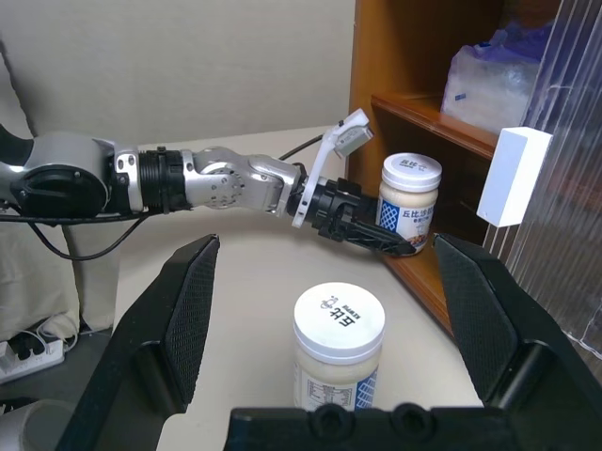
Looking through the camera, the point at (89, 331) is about 119.6 centimetres away.
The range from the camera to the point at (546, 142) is 20.2 centimetres.
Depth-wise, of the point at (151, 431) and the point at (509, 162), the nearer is the point at (151, 431).
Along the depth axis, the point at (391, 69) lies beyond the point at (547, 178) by 15.7 centimetres.
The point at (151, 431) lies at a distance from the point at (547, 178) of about 22.9 centimetres.
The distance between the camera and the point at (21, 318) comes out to 105.0 centimetres.
